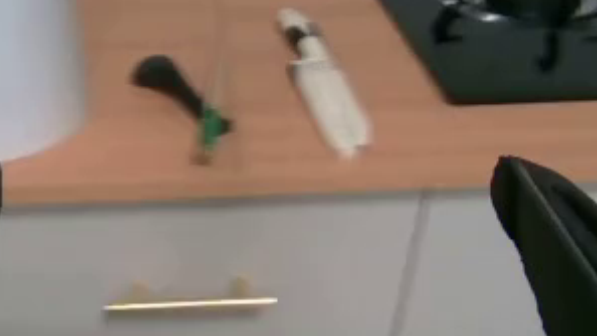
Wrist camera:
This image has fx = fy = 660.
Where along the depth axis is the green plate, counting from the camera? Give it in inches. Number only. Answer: Not in frame.
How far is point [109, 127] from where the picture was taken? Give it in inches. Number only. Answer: 18.0
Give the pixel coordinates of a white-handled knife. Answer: [322, 79]
